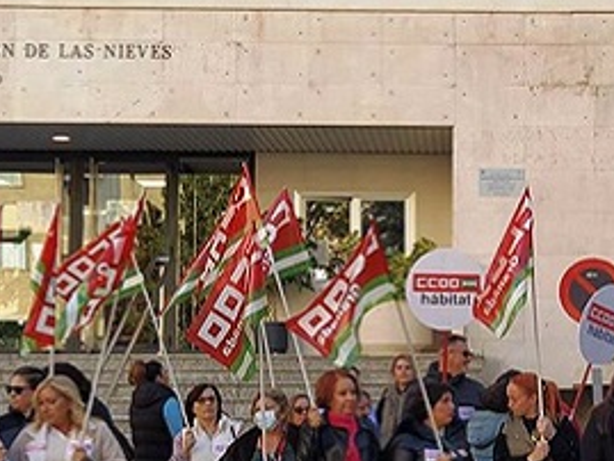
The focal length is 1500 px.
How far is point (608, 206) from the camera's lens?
1973 centimetres

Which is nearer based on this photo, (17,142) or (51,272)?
(51,272)

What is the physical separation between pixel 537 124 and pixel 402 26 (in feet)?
7.34

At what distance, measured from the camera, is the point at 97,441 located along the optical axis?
883cm

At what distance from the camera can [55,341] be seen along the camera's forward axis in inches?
395

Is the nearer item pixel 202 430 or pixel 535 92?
pixel 202 430

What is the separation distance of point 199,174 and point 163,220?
2.90 ft

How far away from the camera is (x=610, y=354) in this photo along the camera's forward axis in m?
9.37

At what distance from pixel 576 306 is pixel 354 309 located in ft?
19.2

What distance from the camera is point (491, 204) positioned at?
20.0 metres

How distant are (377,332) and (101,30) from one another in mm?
5710

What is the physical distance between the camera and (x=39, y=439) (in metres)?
8.47

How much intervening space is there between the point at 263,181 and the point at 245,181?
41.6 feet

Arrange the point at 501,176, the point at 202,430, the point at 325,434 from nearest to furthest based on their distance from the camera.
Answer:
the point at 325,434
the point at 202,430
the point at 501,176

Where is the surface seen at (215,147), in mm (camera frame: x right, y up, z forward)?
(-1334, 1218, 22219)

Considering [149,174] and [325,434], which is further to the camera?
[149,174]

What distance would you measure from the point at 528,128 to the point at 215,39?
4.35 m

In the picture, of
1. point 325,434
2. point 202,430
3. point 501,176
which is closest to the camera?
point 325,434

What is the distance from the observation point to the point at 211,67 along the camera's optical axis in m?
20.3

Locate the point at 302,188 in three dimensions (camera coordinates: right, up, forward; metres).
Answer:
(-0.06, 0.63, 22.60)

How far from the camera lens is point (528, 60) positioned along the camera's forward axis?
2001cm

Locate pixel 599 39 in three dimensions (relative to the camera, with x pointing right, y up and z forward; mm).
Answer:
(3873, 2526, 19865)

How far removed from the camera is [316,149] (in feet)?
73.3
